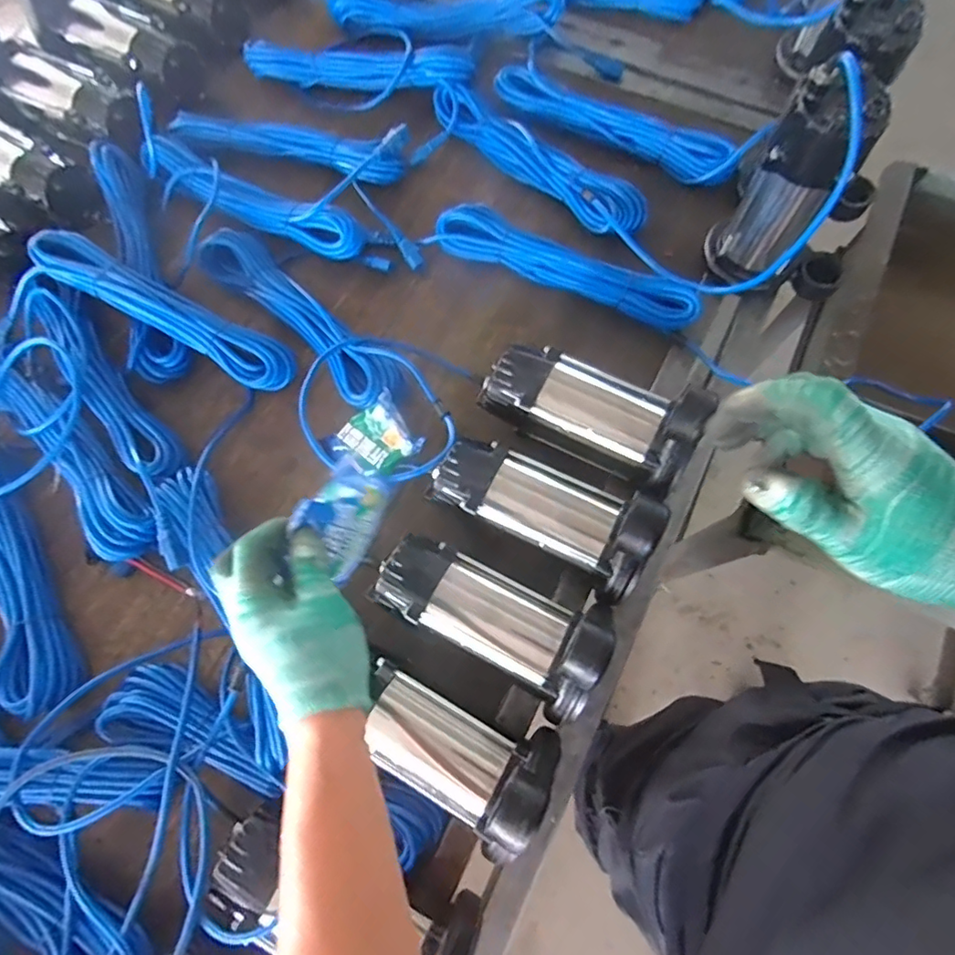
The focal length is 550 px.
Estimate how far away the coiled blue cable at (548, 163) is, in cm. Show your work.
Edge pixels: (432, 100), (643, 225)
Real size ≈ 35.3 cm
Size in pixels = sqrt((643 - 432)^2 + (225 - 100)^2) = 245 px
Depth = focal length * real size / size in pixels = 550 * 35.3 / 245 = 79.2 cm
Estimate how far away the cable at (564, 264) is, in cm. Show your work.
Edge pixels: (437, 221), (701, 314)
Real size ≈ 37.2 cm
Size in pixels = sqrt((701 - 437)^2 + (314 - 221)^2) = 280 px
Depth = focal length * real size / size in pixels = 550 * 37.2 / 280 = 73.1 cm
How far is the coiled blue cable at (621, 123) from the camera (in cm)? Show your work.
Edge pixels: (494, 80), (731, 167)
Real size ≈ 37.3 cm
Size in pixels = sqrt((731 - 494)^2 + (167 - 80)^2) = 252 px
Depth = focal length * real size / size in pixels = 550 * 37.3 / 252 = 81.4 cm
